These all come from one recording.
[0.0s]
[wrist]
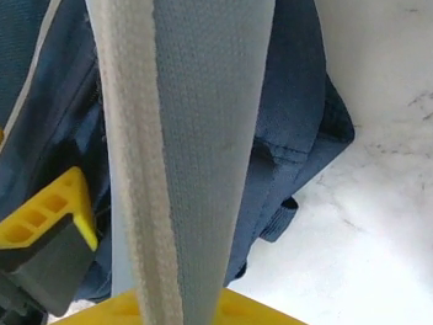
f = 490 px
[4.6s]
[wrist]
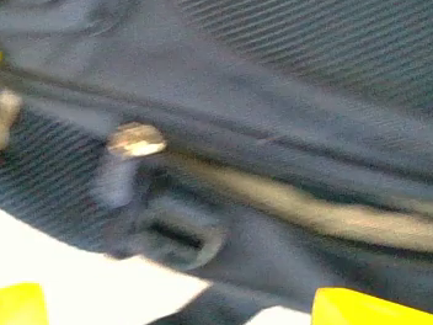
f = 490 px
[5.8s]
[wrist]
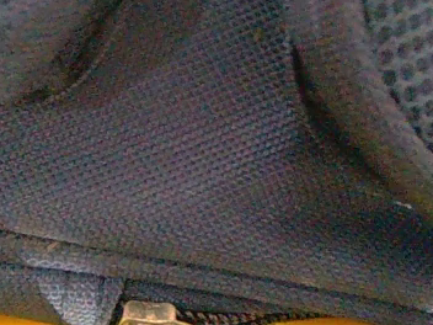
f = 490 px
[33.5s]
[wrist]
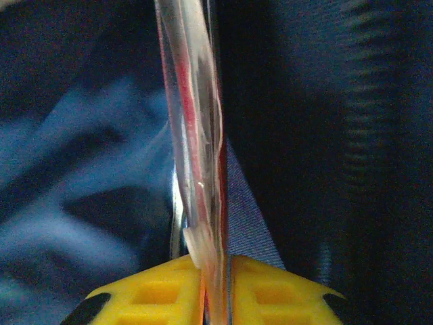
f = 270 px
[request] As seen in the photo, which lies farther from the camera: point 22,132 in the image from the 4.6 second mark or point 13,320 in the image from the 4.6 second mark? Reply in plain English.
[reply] From the camera's viewpoint, the farther of point 22,132 in the image from the 4.6 second mark and point 13,320 in the image from the 4.6 second mark is point 22,132 in the image from the 4.6 second mark.
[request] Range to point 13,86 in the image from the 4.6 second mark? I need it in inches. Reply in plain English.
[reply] The estimated depth of point 13,86 in the image from the 4.6 second mark from the camera is 7.2 inches.
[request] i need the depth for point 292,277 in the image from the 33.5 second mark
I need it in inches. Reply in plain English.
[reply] The camera sees point 292,277 in the image from the 33.5 second mark at a depth of 2.8 inches.
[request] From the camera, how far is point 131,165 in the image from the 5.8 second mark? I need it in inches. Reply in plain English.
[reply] The camera is separated from point 131,165 in the image from the 5.8 second mark by 2.8 inches.
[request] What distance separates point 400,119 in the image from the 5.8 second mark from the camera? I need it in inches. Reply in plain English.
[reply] Seen from the camera, point 400,119 in the image from the 5.8 second mark lies at a depth of 2.4 inches.
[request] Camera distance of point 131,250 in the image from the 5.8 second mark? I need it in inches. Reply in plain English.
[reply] Point 131,250 in the image from the 5.8 second mark sits 2.9 inches from the camera.
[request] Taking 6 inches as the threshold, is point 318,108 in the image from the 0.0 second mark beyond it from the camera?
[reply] yes
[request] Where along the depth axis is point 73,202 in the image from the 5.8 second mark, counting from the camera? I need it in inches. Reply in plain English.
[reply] Point 73,202 in the image from the 5.8 second mark is at a depth of 2.8 inches.
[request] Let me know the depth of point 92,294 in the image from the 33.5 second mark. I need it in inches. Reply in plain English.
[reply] Point 92,294 in the image from the 33.5 second mark lies at roughly 2.5 inches from the camera.
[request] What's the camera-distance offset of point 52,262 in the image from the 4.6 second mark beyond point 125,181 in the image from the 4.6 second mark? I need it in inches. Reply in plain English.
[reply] The additional distance from the camera to point 52,262 in the image from the 4.6 second mark, beyond point 125,181 in the image from the 4.6 second mark, is 2.6 inches.
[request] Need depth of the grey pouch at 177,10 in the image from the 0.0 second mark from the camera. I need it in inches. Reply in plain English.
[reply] From the look of it, the grey pouch at 177,10 in the image from the 0.0 second mark is 2.2 inches from the camera.
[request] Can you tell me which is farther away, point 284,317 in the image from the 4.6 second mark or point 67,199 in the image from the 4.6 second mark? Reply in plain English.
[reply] When point 284,317 in the image from the 4.6 second mark and point 67,199 in the image from the 4.6 second mark are compared by camera distance, the farther is point 284,317 in the image from the 4.6 second mark.
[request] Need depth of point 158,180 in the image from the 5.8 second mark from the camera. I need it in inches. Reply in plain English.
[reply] The distance between the camera and point 158,180 in the image from the 5.8 second mark comes out to 2.8 inches.
